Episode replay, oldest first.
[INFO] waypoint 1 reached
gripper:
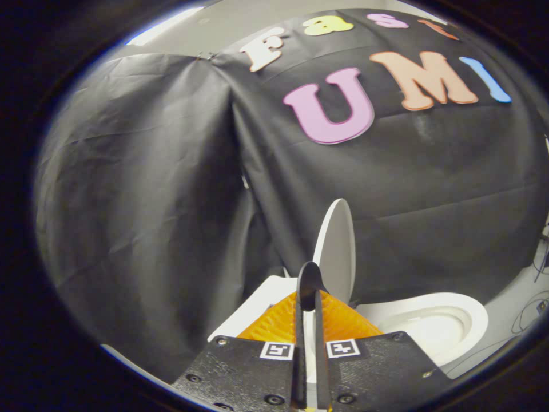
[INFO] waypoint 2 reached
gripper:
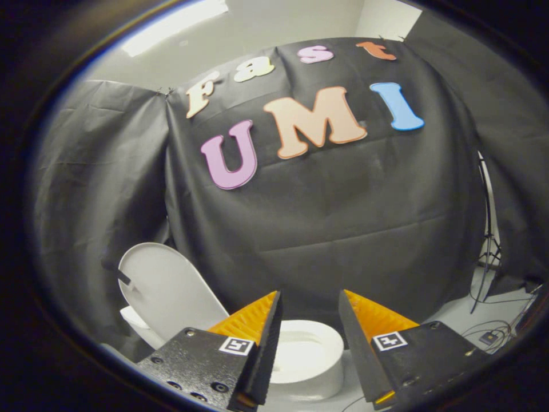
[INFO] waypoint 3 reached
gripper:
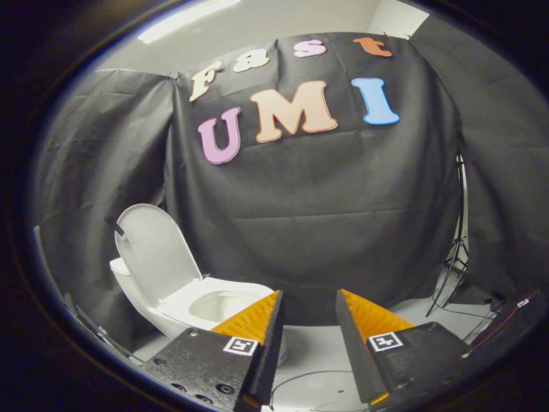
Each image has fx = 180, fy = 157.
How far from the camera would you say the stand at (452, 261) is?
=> 614 millimeters.
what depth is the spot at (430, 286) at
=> 665 millimeters.
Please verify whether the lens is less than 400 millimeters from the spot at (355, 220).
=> No.
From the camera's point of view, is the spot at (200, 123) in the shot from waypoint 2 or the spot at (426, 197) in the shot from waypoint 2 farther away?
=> The spot at (200, 123) in the shot from waypoint 2.
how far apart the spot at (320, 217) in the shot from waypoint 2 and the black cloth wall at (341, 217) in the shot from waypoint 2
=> 78 millimeters.
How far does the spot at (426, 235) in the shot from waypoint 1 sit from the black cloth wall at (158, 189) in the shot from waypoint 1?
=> 900 millimeters.
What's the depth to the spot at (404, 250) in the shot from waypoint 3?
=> 640 millimeters.
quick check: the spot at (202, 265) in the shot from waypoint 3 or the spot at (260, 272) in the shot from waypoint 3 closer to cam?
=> The spot at (260, 272) in the shot from waypoint 3.
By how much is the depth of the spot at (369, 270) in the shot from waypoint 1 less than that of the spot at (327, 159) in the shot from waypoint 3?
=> 109 millimeters.
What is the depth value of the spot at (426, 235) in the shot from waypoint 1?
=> 470 millimeters.
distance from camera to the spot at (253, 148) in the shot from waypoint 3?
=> 828 millimeters.
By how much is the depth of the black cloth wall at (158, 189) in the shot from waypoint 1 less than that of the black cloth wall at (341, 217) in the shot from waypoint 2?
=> 158 millimeters.
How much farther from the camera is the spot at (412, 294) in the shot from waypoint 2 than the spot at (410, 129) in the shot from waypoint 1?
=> 89 millimeters.
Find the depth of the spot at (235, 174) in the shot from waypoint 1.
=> 702 millimeters.
